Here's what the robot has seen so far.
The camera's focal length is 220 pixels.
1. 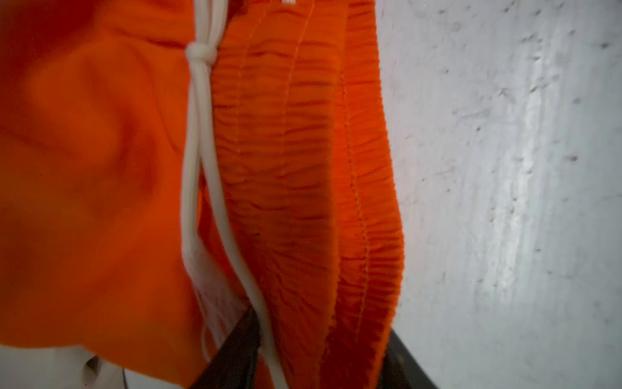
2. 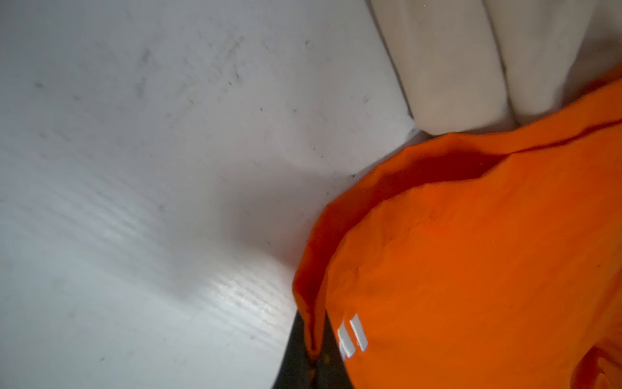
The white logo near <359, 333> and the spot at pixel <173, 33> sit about 0.163m from each other.
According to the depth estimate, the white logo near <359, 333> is 0.130m from the camera.
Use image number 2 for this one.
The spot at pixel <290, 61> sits 0.094m from the camera.
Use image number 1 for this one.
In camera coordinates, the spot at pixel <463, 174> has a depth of 0.093m.
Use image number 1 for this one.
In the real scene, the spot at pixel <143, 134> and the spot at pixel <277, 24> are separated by 0.078m, point to point.
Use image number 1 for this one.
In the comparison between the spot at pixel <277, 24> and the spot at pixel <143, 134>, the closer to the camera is the spot at pixel <277, 24>.
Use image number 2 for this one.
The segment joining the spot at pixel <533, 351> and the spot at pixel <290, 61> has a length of 0.301m.
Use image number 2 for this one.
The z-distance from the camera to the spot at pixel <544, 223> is 0.146m.
